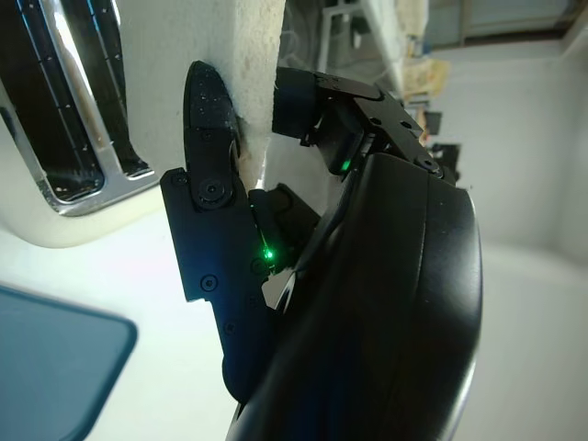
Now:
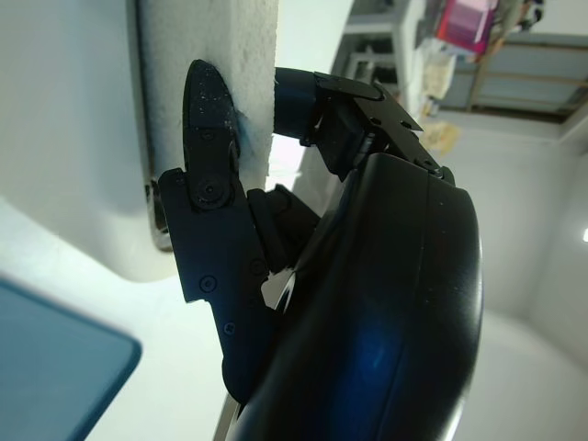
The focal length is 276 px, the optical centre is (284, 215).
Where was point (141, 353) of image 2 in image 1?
[138, 336]
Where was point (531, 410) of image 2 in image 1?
[563, 335]
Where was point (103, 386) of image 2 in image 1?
[105, 369]
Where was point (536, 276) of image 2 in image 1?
[553, 203]
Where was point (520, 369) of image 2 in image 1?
[547, 298]
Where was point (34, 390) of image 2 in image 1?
[35, 380]
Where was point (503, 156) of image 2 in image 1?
[503, 86]
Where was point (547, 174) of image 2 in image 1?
[551, 95]
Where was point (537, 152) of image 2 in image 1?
[539, 74]
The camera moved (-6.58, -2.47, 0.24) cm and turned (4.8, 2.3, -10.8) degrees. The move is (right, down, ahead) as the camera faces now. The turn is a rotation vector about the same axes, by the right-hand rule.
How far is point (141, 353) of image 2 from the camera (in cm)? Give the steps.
Same point in image 1: (138, 336)
Lens distortion: small
With the camera's turn undone = (138, 336) rotated by (-4.8, -2.3, 10.8) degrees = (94, 335)
Shift in x = 94 - 141 = -47 px
Pixels from centre = 94 - 284 = -190 px
Depth = (focal length · move right - pixels from centre · move ahead) / shift = (276 · (-6.58) - (-190) · 0.24) / (-47) = (-1816.08 - (-45.6)) / (-47) = -1770.48 / (-47) = 37.7 cm
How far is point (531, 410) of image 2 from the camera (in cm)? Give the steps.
Same point in image 1: (563, 335)
Lens distortion: too large to triangulate
Estimated depth ≈ 253.5 cm
